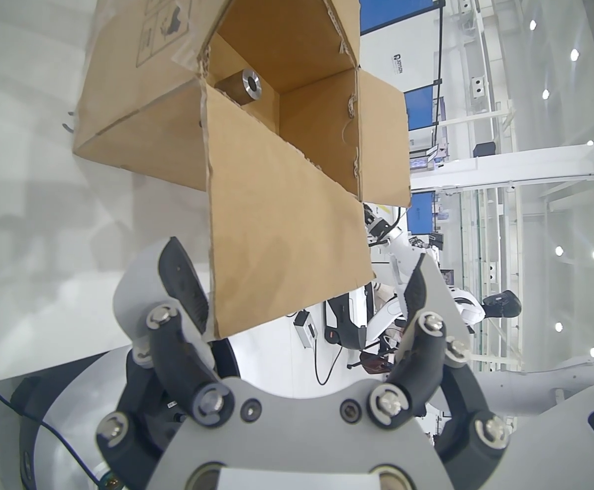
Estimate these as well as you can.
The 3D distance between the cylinder at (246,84) and point (341,138) comes to 17 cm.
Looking at the cylinder at (246,84) and point (148,50), what sits nearer the lens is point (148,50).
The distance separating point (207,278) and point (528,237) is roughly 732 cm.
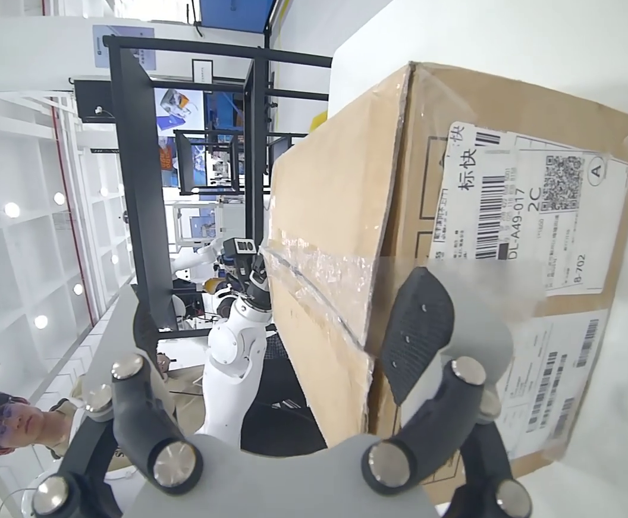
The 3D distance between the box at (335,191) and point (547,110) comes to 11 cm.
Looking at point (131,171) and the box at (335,191), what sits nearer the lens is the box at (335,191).
The distance separating point (214,424) and point (131,171) is roughly 60 cm.
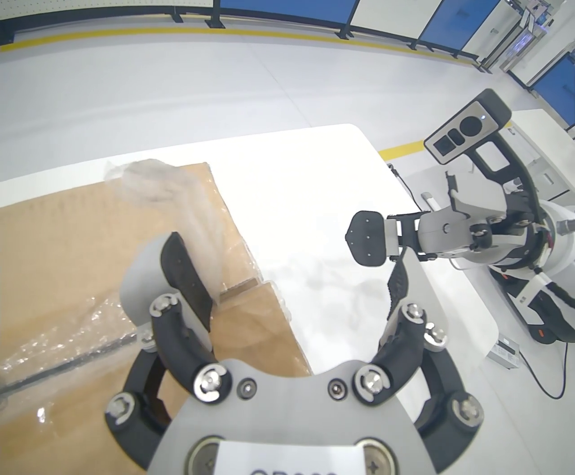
The 3D distance between point (367,450) and the tape at (148,184) comes to 20 cm.
Looking at point (289,277) and the tape at (148,184), what sits nearer the lens is the tape at (148,184).
The distance separating point (377,311) and point (289,277) is roughly 16 cm.
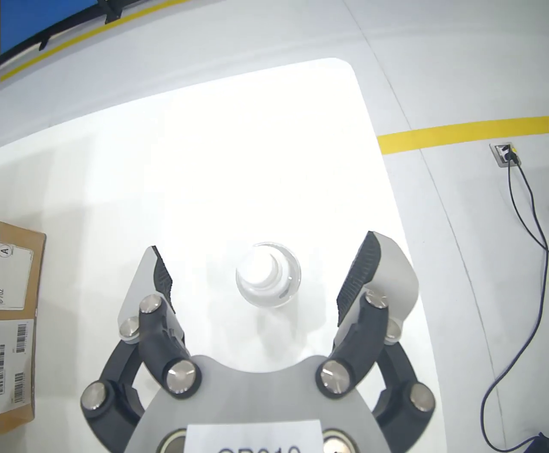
The 3D distance between point (47,350) and point (238,317) comes to 23 cm.
Looking at point (113,150) and point (193,285), what sits nearer the lens is point (193,285).
The distance separating point (464,221) and point (113,150) is roughly 114 cm.
